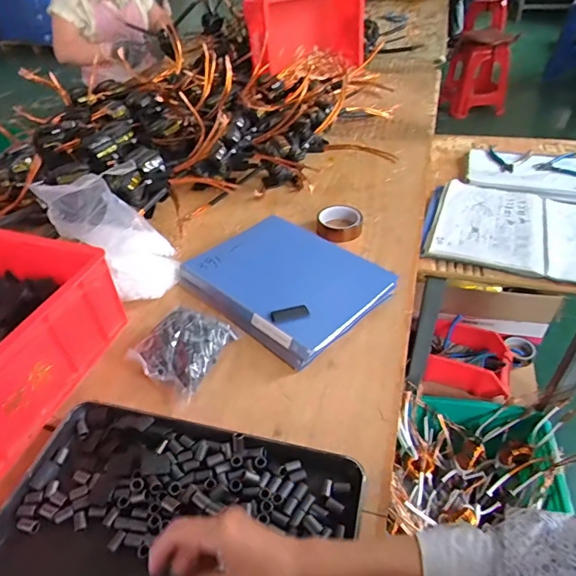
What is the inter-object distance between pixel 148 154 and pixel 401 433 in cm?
92.4

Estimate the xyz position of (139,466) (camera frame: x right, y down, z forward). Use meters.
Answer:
(-0.178, 0.215, 0.539)

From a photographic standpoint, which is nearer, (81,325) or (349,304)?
(81,325)

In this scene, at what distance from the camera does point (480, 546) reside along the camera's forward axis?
1.317 ft

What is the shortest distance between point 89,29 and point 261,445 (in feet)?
6.45

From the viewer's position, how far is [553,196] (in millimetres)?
1071

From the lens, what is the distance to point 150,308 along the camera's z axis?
2.509ft

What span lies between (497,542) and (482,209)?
806mm

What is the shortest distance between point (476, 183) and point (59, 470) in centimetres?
106.1

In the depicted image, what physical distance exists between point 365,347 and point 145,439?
1.129 feet

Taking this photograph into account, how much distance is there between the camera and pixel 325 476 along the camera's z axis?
52.7 cm

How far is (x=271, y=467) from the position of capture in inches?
21.08

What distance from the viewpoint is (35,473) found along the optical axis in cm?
54.1

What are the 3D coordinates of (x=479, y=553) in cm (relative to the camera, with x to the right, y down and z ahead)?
(16.9, 23.4, 39.5)

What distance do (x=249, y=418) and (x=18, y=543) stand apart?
288mm

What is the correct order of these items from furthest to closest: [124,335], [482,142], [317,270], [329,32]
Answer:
[329,32], [482,142], [317,270], [124,335]

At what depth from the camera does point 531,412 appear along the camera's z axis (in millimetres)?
1153

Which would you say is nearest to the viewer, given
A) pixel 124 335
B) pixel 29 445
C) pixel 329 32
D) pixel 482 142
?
pixel 29 445

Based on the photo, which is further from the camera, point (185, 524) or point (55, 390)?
point (55, 390)

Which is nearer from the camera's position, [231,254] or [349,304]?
[349,304]

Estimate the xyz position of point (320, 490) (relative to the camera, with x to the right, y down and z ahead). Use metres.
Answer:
(0.038, 0.232, 0.515)

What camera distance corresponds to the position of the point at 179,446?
1.852 ft

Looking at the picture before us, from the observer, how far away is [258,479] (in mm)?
521
